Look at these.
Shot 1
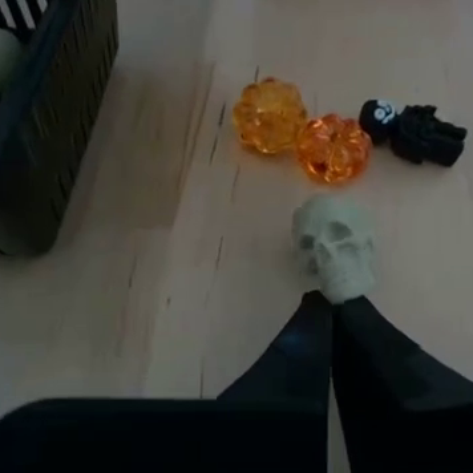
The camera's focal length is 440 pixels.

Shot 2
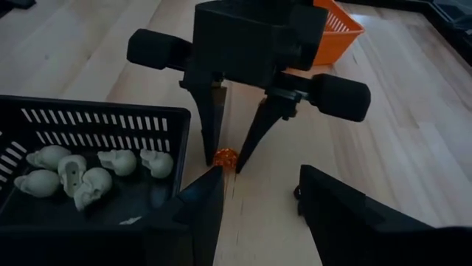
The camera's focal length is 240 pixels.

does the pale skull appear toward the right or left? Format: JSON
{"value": "left"}
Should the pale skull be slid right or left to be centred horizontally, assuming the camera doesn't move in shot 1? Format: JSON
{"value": "left"}
